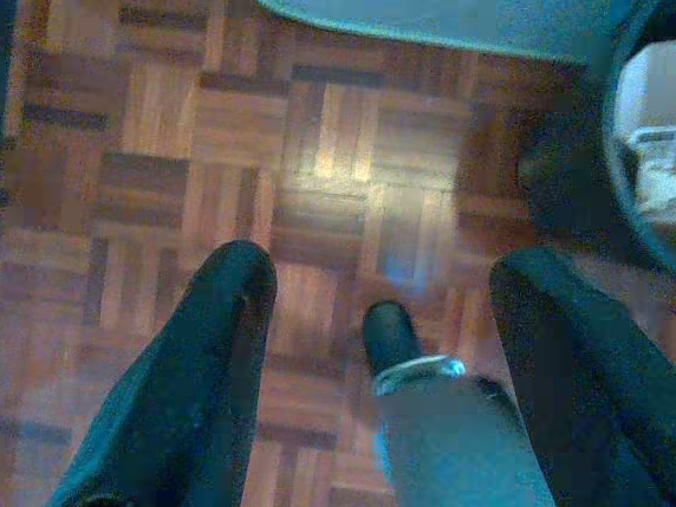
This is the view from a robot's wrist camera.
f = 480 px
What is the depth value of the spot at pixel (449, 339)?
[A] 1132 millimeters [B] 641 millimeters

B

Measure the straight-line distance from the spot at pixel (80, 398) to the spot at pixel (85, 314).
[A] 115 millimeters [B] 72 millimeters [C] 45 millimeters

A

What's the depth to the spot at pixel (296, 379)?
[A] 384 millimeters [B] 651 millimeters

B

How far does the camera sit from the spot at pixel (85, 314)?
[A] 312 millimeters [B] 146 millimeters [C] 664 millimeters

C

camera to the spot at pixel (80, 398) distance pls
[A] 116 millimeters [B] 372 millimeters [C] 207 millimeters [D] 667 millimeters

D

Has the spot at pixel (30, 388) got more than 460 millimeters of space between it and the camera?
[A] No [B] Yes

B

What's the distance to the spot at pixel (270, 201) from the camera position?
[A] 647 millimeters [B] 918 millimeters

A

